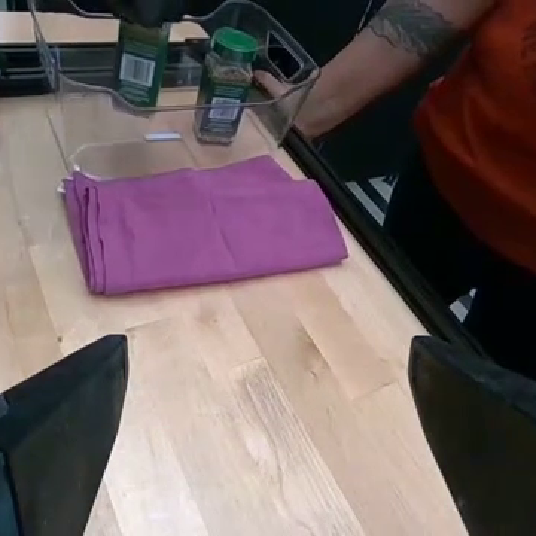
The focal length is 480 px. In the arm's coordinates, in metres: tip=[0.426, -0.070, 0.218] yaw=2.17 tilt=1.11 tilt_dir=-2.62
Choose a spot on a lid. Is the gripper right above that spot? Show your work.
Lid: at (235, 43)
Where the gripper would land: below the picture
Offset right in the picture: about 0.014 m
Offset up in the picture: about 0.411 m
Picture right, in the arm's axes = (cos(yaw), sin(yaw)) = (cos(2.17), sin(2.17)) = (-0.564, 0.826)
Picture up, in the arm's axes = (-sin(yaw), cos(yaw)) = (-0.826, -0.564)
Move = offset right * picture right + offset up * picture up = 0.014 * (-0.564, 0.826) + 0.411 * (-0.826, -0.564) = (-0.347, -0.220) m
Target = tip + move = (0.426, -0.070) + (-0.347, -0.220) = (0.079, -0.290) m
Length of the move = sqrt((-0.347)^2 + (-0.220)^2) = 0.411 m
Lined up (within 0.02 m)? 0.411 >= 0.02, so no
